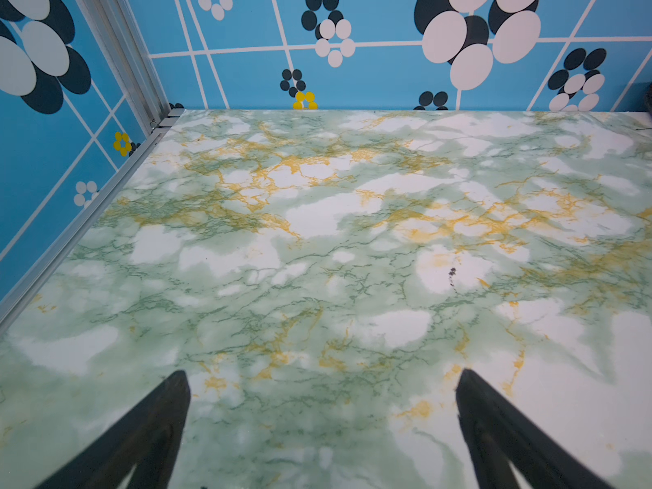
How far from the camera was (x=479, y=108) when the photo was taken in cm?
41.6

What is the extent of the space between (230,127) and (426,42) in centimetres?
28.5

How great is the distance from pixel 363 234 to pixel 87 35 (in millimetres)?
408

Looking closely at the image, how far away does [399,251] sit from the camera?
0.232 m

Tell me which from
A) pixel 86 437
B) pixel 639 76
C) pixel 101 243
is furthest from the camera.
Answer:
pixel 639 76

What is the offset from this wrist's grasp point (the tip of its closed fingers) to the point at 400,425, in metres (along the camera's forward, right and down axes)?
(0.063, 0.045, 0.049)

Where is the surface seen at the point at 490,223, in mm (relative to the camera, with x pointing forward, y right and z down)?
(249, 147, -18)

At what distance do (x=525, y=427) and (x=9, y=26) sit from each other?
1.496 feet

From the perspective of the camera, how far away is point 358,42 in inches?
14.23

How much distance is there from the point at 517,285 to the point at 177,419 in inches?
9.01

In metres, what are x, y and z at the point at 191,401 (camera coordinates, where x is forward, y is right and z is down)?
(0.167, -0.080, 0.087)

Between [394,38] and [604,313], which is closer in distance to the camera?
[604,313]

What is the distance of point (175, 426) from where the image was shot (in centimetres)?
9.1

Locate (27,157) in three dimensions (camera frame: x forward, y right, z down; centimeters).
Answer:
(26.6, -30.4, -8.3)

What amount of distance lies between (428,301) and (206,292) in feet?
0.546

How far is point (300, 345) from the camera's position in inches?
7.32

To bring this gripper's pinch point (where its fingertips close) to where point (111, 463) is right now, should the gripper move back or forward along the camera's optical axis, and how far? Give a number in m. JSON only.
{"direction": "back", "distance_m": 0.033}

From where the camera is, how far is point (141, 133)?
411 millimetres

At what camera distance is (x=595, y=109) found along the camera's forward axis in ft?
1.348

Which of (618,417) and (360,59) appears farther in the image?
(360,59)

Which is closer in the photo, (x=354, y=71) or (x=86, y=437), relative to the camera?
(x=86, y=437)

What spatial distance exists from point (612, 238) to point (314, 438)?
0.280 metres

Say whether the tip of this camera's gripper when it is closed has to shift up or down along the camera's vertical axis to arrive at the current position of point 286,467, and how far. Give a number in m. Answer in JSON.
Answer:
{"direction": "down", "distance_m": 0.063}

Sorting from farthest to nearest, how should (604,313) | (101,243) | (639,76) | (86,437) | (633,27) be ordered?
1. (639,76)
2. (633,27)
3. (101,243)
4. (604,313)
5. (86,437)

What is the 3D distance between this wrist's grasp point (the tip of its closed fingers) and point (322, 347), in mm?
90

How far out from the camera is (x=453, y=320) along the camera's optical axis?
196 millimetres

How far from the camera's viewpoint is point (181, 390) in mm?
95
